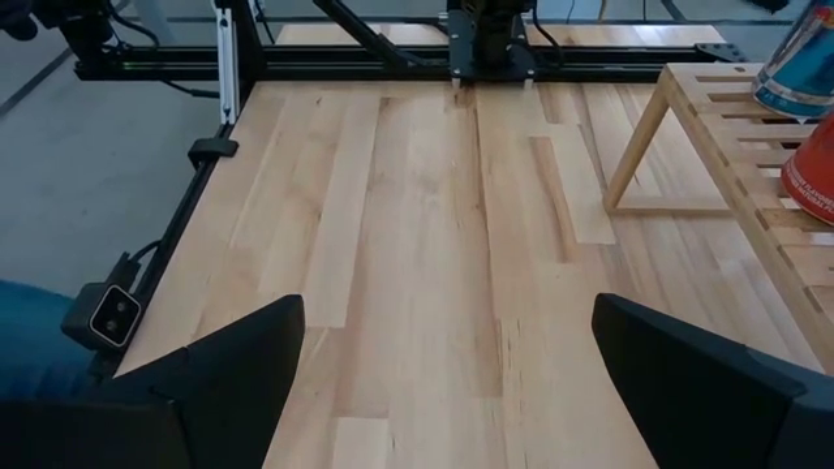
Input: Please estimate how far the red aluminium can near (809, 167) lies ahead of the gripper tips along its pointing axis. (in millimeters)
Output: 139 mm
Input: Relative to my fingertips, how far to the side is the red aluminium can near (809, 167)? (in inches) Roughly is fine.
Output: Right: 8 in
